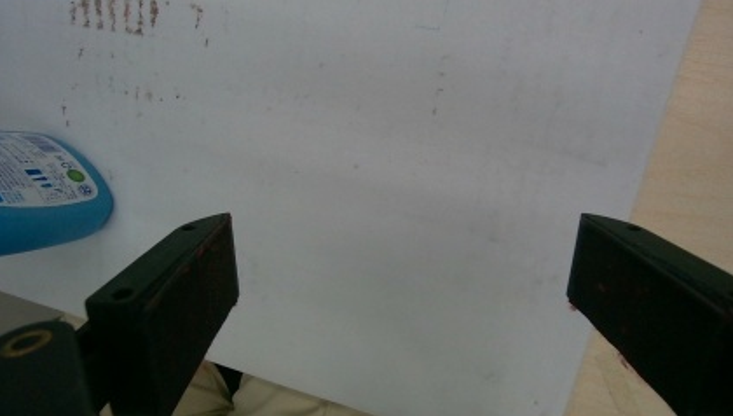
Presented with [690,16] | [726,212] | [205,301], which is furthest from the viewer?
[726,212]

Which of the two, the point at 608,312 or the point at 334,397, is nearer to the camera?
the point at 608,312

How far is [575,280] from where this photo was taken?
91 mm

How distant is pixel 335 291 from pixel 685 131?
9.75 inches

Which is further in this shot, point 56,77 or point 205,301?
point 56,77

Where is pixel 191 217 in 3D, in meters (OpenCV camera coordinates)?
(-0.139, 0.008, 0.300)

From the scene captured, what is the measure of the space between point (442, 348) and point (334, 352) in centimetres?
8.2

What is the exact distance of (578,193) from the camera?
23.5 cm

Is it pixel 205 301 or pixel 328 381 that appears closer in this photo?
pixel 205 301

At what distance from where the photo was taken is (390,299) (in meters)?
0.274

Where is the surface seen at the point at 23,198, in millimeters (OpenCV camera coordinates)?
(-224, -6, 246)

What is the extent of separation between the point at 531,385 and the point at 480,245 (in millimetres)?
106

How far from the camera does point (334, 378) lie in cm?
29.6

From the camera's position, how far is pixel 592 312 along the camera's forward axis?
0.085 m

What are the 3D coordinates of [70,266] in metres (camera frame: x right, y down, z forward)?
(-0.265, 0.052, 0.336)

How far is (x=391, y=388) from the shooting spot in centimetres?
28.7

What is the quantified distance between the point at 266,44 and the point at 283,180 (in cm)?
9.5

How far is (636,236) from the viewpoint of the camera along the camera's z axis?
0.252 feet

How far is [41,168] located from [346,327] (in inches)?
9.78

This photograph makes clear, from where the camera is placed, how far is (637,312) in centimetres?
7.2

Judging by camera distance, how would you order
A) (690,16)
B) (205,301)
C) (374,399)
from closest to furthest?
(205,301) → (690,16) → (374,399)

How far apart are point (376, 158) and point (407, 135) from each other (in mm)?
26

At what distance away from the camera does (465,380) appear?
0.273 m
